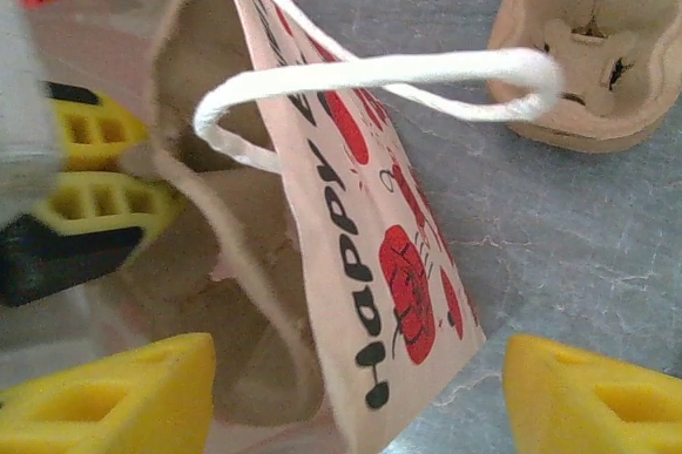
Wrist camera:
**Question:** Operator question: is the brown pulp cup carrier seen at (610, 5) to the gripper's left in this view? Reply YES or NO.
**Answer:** NO

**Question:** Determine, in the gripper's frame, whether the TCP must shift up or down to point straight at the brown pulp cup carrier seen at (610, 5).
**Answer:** up

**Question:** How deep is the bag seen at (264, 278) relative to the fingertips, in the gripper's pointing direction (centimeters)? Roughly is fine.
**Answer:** 4 cm

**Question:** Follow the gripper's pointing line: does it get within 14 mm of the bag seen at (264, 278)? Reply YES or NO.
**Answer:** NO

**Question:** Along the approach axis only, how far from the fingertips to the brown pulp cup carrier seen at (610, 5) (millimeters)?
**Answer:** 217 mm

